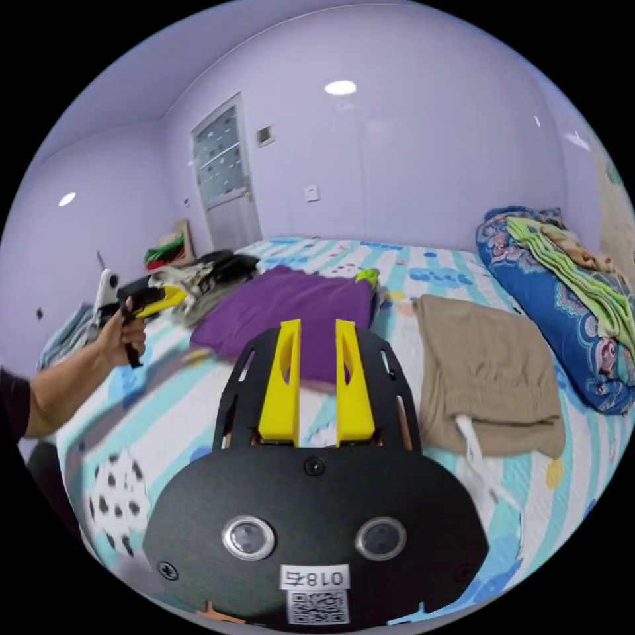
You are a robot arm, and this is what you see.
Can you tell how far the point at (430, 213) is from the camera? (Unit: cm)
The point at (430, 213) has a depth from the camera of 82.0 cm.
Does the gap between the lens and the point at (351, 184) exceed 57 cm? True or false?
True
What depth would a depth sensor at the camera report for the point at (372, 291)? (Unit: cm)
Measured from the camera, the point at (372, 291) is 39.7 cm away.
